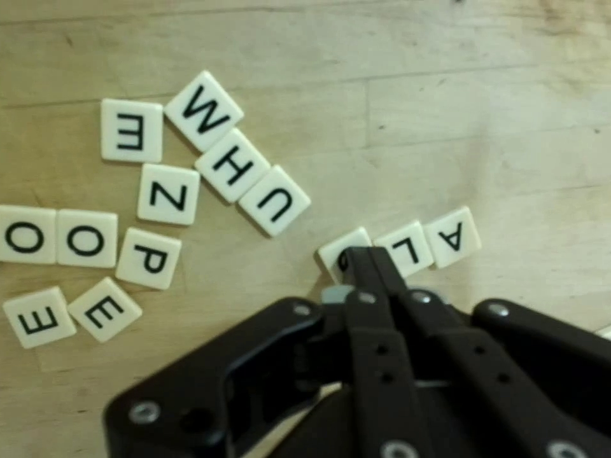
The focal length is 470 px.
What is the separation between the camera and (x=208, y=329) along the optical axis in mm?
173

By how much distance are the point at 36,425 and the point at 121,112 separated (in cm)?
12.2

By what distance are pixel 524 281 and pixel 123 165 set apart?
0.159 m

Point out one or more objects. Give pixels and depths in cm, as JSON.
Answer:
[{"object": "worktop", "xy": [543, 152], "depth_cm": 17.9}, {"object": "half-hidden tile", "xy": [340, 247], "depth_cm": 17.3}]

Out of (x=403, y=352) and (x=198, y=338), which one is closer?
(x=403, y=352)

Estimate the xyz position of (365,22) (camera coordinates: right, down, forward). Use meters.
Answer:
(0.019, -0.067, 0.153)

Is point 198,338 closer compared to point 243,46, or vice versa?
point 243,46

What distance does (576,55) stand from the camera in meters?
0.170

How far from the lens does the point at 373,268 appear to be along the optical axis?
5.90 inches

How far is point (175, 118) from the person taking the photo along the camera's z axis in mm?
145

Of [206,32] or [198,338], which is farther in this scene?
[198,338]

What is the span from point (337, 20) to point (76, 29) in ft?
0.263

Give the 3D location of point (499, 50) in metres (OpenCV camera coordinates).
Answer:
(0.066, -0.061, 0.164)

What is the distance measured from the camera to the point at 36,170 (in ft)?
0.477

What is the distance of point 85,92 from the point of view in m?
0.142

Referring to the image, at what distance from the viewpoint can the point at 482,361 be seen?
3.75 inches

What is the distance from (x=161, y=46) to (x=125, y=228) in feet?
0.199

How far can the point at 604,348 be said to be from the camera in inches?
4.26
